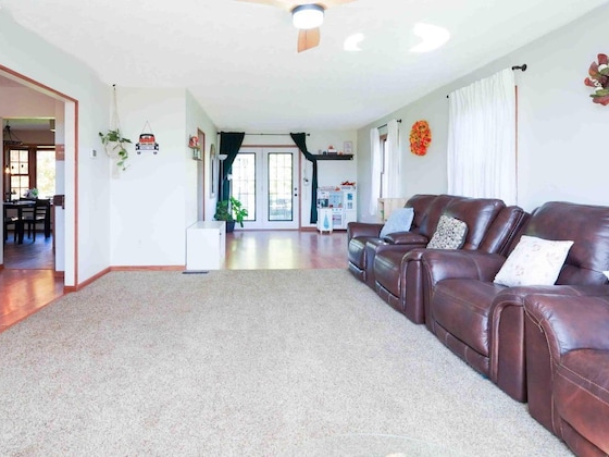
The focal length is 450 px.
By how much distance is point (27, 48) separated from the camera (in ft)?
11.9

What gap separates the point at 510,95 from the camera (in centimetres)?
414

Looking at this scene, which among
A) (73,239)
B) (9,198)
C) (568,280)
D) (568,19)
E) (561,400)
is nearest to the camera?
(561,400)

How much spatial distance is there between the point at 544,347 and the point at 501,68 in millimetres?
3347

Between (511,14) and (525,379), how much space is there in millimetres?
2597

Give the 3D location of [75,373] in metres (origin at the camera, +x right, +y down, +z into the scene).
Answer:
(-1.30, 0.82, 2.56)

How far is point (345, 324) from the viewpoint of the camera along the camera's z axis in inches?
139

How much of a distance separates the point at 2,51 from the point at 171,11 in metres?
1.26

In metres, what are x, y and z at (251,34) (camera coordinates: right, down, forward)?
(-0.43, -1.60, 3.72)

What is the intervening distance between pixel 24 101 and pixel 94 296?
120 inches

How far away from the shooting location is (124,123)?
5632mm

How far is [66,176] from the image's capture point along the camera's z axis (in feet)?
15.2

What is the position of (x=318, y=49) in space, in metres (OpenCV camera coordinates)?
(0.13, -1.64, 4.14)

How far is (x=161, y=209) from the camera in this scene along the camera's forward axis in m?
5.76

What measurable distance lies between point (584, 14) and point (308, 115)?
532 cm

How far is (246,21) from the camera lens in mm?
3436

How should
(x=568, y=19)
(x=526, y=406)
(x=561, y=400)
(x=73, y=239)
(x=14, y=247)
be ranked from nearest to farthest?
(x=561, y=400)
(x=526, y=406)
(x=568, y=19)
(x=73, y=239)
(x=14, y=247)

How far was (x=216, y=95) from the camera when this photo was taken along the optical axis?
621 cm

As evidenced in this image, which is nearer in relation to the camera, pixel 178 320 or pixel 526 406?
pixel 526 406

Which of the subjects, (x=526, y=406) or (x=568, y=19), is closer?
(x=526, y=406)

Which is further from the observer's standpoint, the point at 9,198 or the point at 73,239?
the point at 9,198

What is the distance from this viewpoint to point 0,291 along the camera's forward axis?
4.61 meters

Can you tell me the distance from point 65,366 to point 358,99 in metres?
5.23
